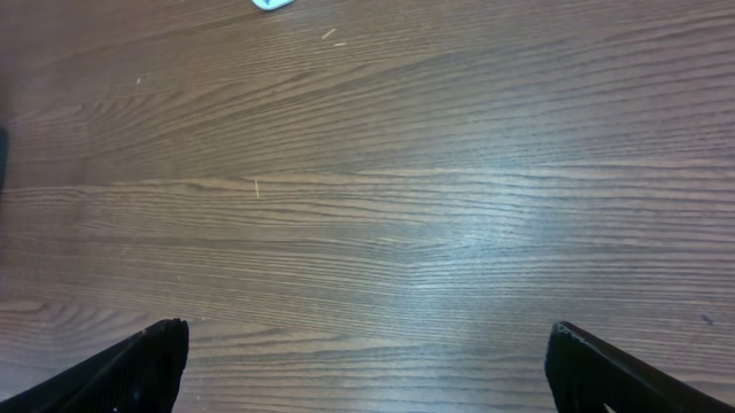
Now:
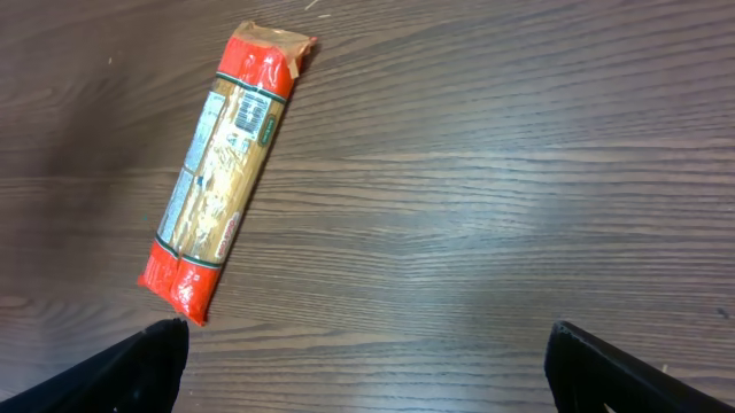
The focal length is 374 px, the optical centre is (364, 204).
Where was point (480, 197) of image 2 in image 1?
[481, 210]
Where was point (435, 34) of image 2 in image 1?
[441, 63]
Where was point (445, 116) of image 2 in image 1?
[448, 135]
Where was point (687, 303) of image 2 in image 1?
[674, 310]
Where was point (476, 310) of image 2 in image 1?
[476, 316]
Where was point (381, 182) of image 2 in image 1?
[389, 195]
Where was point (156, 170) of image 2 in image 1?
[176, 181]
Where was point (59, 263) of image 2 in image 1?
[75, 268]
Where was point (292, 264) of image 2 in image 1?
[302, 271]
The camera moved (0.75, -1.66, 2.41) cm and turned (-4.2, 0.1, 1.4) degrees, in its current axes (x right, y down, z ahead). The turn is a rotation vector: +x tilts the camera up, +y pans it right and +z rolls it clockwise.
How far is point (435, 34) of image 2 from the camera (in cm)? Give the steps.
Same point in image 1: (441, 63)
Lens distortion: small
Without the rotation = (441, 63) rotated by (4.2, -0.1, -1.4) degrees = (439, 29)
Disparity in y = 29 − 34 = -5 px, too small to triangulate
Depth ≈ 34.3 cm
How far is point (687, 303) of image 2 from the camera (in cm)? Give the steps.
Same point in image 1: (674, 310)
Lens distortion: small
Without the rotation = (674, 310) rotated by (4.2, -0.1, -1.4) degrees = (670, 273)
Disparity in y = 273 − 303 = -30 px
Pixels from centre = 273 − 204 = 69 px
Depth = (focal length × move down − pixels from centre × move ahead) ÷ disparity = (374 × (-1.66) − 69 × 2.41) ÷ (-30) = (-620.84 − 166.29) ÷ (-30) = -787.13 ÷ (-30) = 26.2 cm
